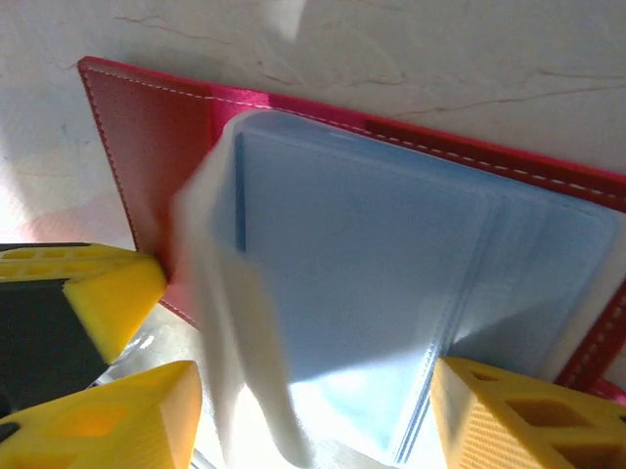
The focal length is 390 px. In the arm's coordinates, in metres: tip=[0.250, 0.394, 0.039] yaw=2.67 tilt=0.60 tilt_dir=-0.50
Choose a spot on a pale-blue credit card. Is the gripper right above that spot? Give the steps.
Pale-blue credit card: at (362, 293)
Where the gripper would land: (352, 337)
Error right in the picture ≈ 0.003 m
Error up in the picture ≈ 0.015 m
Picture right, in the arm's axes = (cos(yaw), sin(yaw)) = (cos(2.67), sin(2.67)) = (-0.891, 0.454)
Picture up, in the arm's axes = (-sin(yaw), cos(yaw)) = (-0.454, -0.891)
Move = error right · picture right + error up · picture up = 0.003 · (-0.891, 0.454) + 0.015 · (-0.454, -0.891) = (-0.009, -0.012) m
Target = tip + move = (0.250, 0.394) + (-0.009, -0.012) = (0.241, 0.382) m
Distance to move = √((-0.009)² + (-0.012)²) = 0.015 m
Lined up (within 0.02 m)? 0.015 < 0.02, so yes
